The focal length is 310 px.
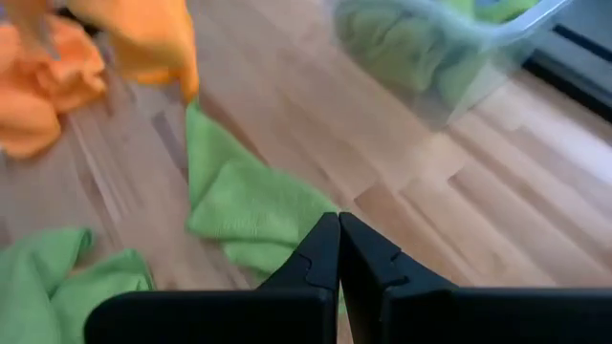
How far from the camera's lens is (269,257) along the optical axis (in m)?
0.273

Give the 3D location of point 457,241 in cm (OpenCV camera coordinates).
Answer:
(14.0, 6.6, 29.7)

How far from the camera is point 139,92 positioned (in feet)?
1.397

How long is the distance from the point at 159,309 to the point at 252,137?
348 millimetres

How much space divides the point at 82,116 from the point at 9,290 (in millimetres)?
244

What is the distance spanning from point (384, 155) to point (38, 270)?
34.7 cm

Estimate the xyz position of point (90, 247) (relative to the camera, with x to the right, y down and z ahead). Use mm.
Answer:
(-232, 79, 322)

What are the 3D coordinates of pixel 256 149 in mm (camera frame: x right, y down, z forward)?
(-65, -27, 365)

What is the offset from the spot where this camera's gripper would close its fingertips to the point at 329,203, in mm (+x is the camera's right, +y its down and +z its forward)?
(6, 10, 186)

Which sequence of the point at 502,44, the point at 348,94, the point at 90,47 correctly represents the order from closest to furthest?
1. the point at 502,44
2. the point at 348,94
3. the point at 90,47

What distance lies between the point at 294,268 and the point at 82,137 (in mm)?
448

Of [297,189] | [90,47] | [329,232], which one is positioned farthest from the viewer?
[90,47]

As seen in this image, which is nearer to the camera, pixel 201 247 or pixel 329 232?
pixel 329 232

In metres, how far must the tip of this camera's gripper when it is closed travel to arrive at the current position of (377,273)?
0.045

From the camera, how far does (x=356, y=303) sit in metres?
0.080

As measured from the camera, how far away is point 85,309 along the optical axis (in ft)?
0.879

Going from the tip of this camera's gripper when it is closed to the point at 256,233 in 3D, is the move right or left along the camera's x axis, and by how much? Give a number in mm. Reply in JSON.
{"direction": "left", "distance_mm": 61}

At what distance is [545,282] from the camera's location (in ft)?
0.899

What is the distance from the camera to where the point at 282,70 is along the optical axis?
0.418m

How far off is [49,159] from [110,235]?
0.153 meters

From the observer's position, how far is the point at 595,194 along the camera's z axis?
11.99 inches

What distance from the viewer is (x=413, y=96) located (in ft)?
1.152

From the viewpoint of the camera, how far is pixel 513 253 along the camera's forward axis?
0.287 metres

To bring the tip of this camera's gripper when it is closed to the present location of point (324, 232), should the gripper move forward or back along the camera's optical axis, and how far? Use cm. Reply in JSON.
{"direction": "back", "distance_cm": 2.3}

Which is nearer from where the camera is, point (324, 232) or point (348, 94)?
point (324, 232)

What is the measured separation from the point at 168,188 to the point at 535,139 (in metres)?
0.411

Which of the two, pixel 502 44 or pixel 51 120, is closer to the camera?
pixel 502 44
